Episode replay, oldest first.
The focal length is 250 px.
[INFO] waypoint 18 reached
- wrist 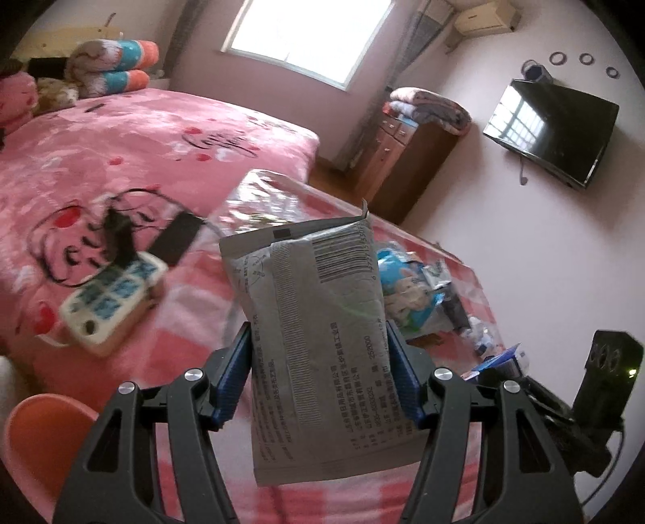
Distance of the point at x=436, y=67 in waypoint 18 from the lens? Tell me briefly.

168.0 cm, roughly.

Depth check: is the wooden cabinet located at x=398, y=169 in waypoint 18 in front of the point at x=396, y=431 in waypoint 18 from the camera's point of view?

no

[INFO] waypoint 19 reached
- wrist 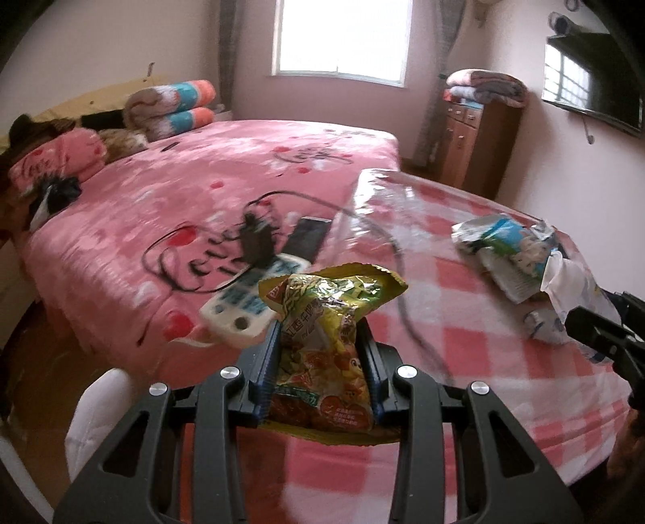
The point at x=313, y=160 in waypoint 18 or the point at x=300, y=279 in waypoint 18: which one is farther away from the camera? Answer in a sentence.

The point at x=313, y=160 in waypoint 18 is the more distant one.

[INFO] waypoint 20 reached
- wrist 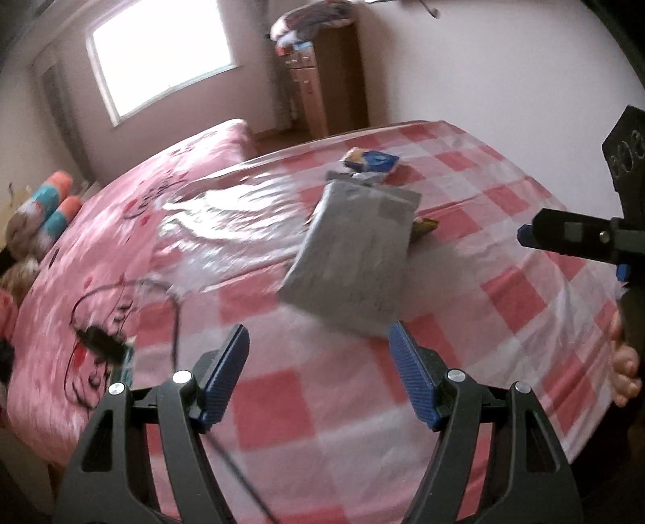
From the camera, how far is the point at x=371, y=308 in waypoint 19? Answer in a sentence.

That's 10.3 cm.

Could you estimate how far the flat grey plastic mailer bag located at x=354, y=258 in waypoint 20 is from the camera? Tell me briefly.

About 19.3 cm from the camera.

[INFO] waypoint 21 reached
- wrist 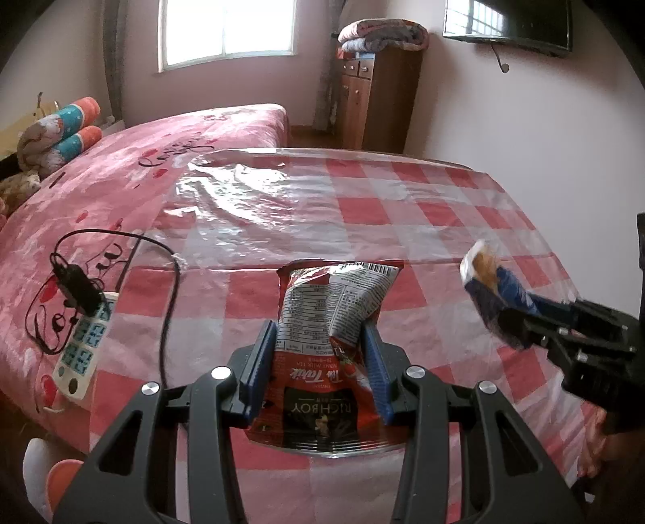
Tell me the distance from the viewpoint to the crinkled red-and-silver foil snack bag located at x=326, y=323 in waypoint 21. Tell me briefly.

Depth: 11.2 cm.

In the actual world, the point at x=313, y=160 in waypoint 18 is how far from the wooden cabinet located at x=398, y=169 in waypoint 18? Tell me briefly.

65.6 cm

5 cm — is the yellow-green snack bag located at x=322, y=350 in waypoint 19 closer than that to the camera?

no

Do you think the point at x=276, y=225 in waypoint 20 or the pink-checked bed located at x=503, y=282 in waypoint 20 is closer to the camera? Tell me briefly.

The pink-checked bed located at x=503, y=282 in waypoint 20.

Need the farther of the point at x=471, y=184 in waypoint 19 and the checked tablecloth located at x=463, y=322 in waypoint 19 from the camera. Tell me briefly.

The point at x=471, y=184 in waypoint 19, by depth.

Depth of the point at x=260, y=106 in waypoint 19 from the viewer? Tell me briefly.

235.9 cm or so.

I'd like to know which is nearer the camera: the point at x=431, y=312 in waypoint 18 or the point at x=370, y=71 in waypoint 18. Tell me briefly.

the point at x=431, y=312 in waypoint 18

